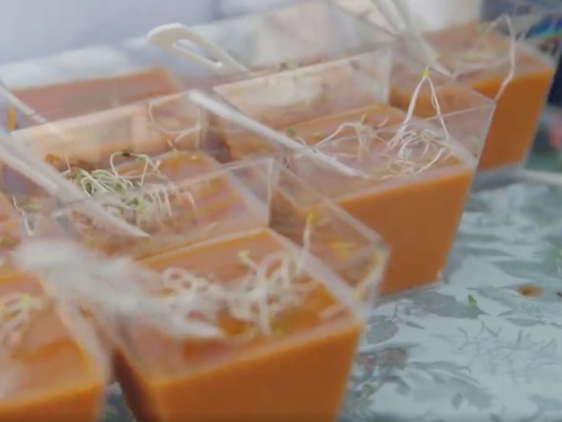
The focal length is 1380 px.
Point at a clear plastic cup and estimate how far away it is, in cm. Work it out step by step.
Location: (374, 152)
Endpoints: (244, 80), (462, 211)
Apparent size = √((462 − 244)² + (211 − 80)²) = 254 px
Physical size ≈ 6.0 cm
Distance = focal length × physical size ÷ apparent size = 1380 × 6.0 ÷ 254 = 32.6 cm
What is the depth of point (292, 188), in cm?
30.7
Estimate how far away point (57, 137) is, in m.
0.33
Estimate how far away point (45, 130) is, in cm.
33.3
